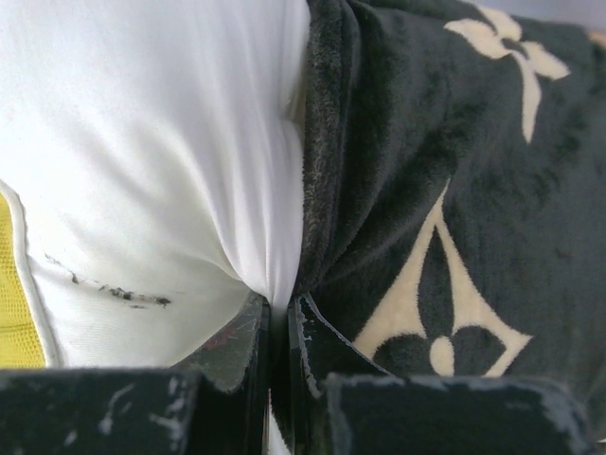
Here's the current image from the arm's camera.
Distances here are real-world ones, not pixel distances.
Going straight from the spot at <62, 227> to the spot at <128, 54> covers 6 cm.
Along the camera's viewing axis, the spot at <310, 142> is 13 cm out.
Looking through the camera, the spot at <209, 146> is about 12 cm away.
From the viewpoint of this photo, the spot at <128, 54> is 12 cm away.
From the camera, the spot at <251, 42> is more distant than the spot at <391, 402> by 10 cm.
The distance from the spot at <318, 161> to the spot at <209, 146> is 3 cm.
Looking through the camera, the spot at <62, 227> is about 12 cm away.
